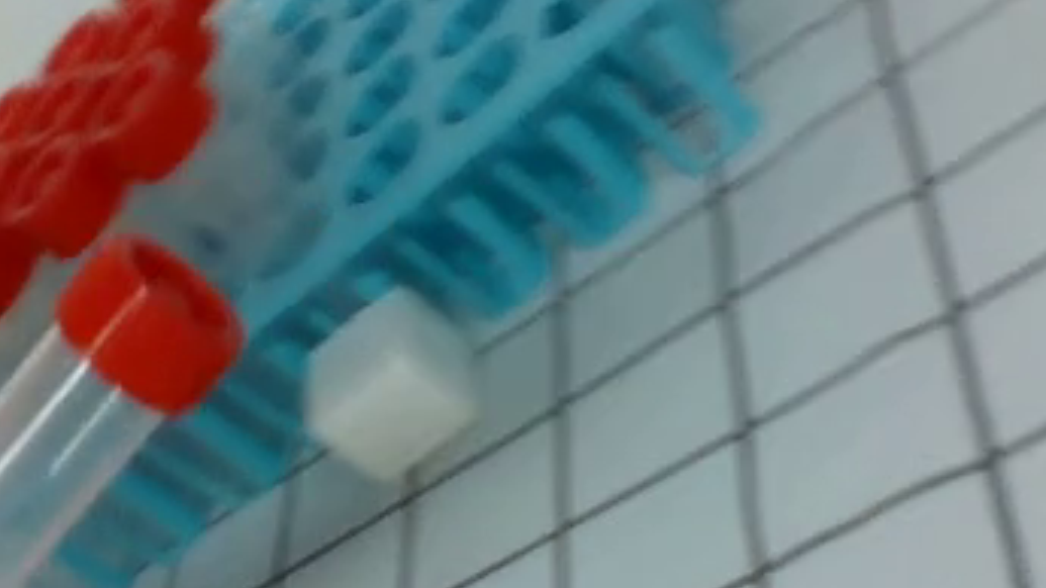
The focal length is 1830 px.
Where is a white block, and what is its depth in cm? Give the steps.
Location: (395, 383)
Edge pixels: (321, 447), (459, 332)
Size in pixels = sqrt((459 - 321)**2 + (447 - 332)**2) = 180 px
Actual size ~ 4.5 cm
Distance = focal length * actual size / size in pixels = 1830 * 4.5 / 180 = 45.8 cm
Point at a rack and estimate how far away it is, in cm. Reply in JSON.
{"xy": [462, 98], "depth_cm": 43.9}
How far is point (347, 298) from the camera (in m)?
0.449
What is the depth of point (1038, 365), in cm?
32.6
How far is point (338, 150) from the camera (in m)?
0.462
